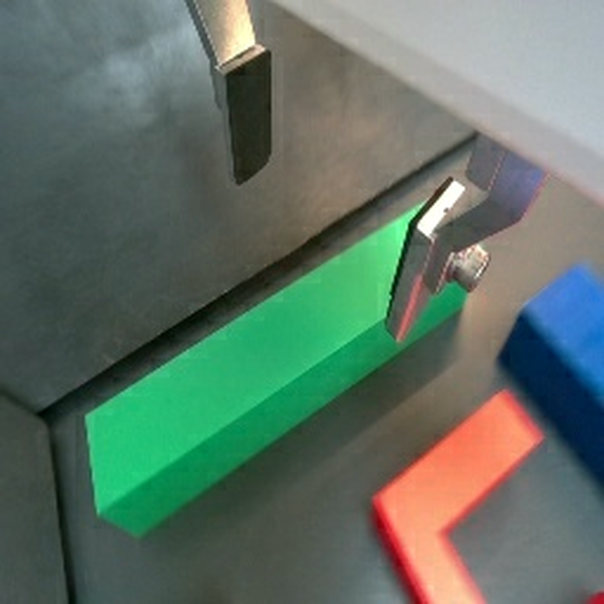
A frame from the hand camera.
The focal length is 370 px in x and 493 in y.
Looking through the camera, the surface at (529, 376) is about 181mm away.
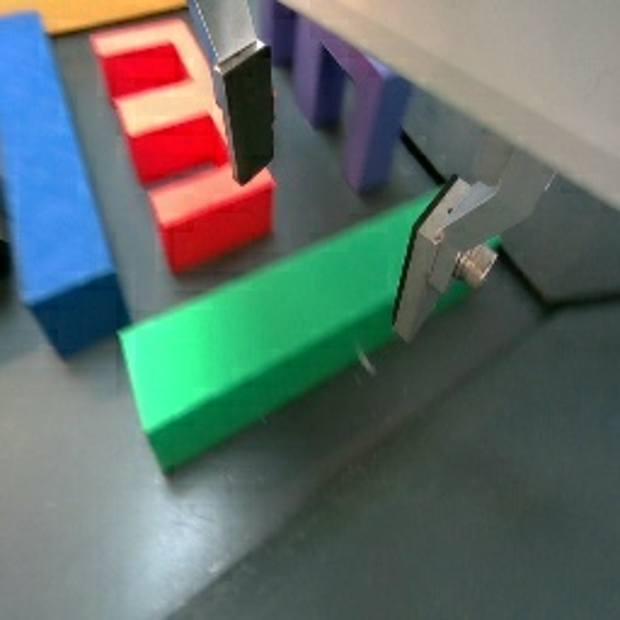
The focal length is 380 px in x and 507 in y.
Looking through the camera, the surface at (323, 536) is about 147mm away.
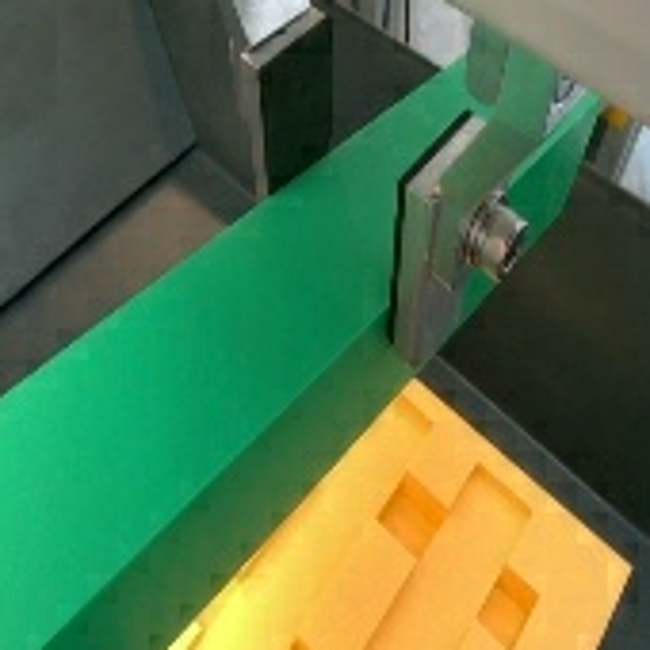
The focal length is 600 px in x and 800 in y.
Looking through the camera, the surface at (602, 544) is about 347mm away.
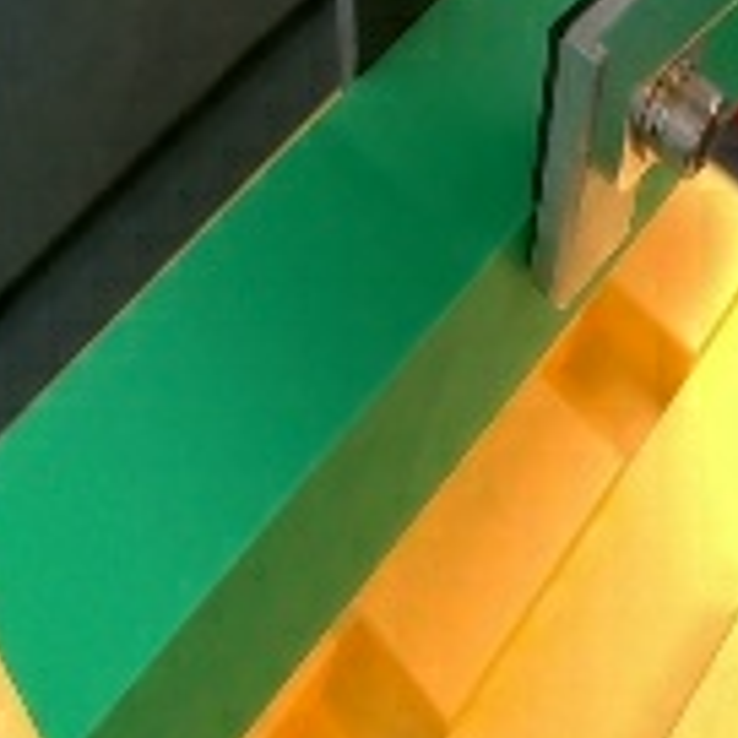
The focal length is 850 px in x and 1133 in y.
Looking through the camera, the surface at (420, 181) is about 133mm away.
